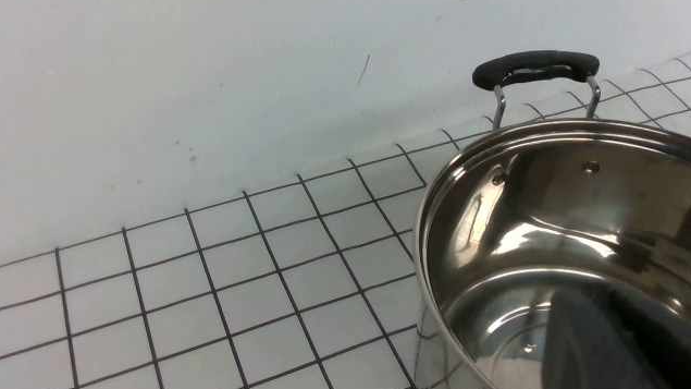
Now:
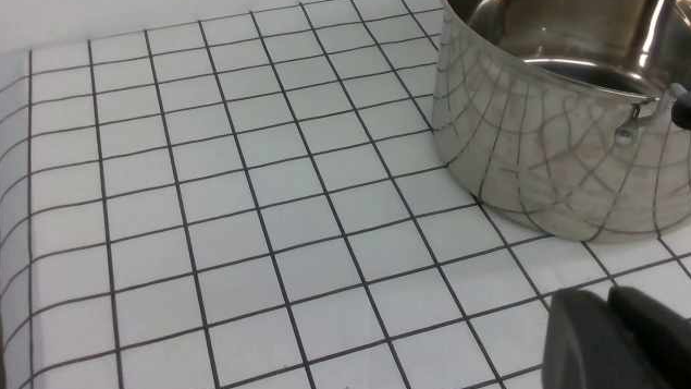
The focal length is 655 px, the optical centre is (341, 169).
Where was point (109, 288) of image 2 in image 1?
out of view
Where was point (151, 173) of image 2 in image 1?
out of view
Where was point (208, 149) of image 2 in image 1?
out of view
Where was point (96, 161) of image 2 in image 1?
out of view
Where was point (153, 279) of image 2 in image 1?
out of view
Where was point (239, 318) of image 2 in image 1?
out of view
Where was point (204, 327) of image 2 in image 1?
out of view
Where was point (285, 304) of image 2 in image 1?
out of view
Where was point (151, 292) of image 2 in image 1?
out of view
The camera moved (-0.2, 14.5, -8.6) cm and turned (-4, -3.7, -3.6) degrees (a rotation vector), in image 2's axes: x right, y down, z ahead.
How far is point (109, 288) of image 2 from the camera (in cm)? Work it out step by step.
Same point in image 1: out of view, so can't triangulate
Depth by eye ≈ 40.5 cm
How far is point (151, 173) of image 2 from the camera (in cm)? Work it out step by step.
Same point in image 1: out of view, so can't triangulate
Depth by eye ≈ 47.7 cm
